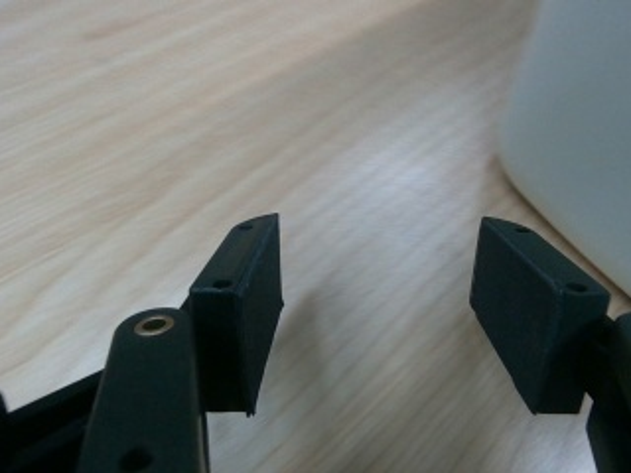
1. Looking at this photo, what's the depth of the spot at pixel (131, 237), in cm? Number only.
13.2
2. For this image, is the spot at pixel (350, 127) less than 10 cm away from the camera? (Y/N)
N
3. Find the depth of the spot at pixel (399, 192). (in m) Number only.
0.134
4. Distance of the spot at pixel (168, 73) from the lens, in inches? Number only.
6.6
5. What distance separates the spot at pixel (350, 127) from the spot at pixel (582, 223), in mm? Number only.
80
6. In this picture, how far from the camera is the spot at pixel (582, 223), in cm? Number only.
9.9
